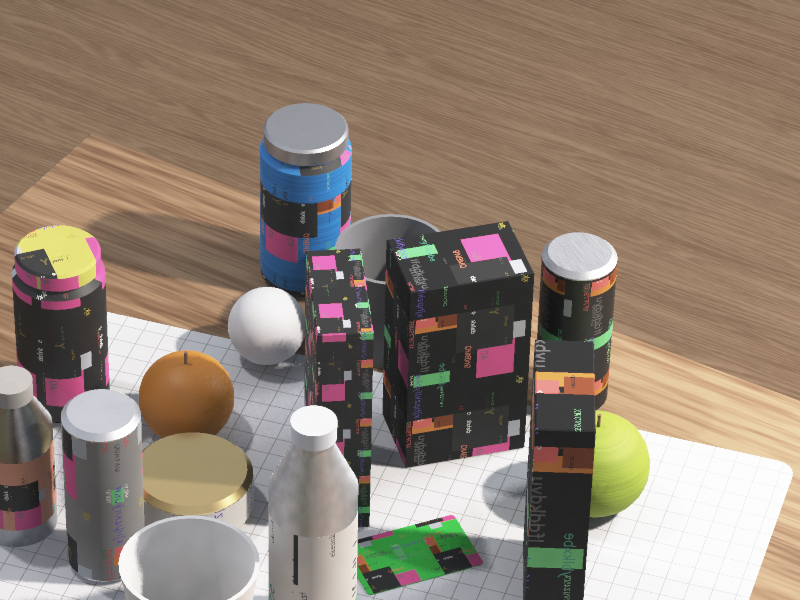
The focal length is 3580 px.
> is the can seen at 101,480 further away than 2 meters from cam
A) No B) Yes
B
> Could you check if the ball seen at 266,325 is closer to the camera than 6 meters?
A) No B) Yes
B
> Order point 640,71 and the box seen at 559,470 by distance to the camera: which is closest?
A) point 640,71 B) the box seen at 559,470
B
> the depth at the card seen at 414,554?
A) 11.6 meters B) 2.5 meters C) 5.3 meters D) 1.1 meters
B
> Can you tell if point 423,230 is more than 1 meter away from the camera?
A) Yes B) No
A
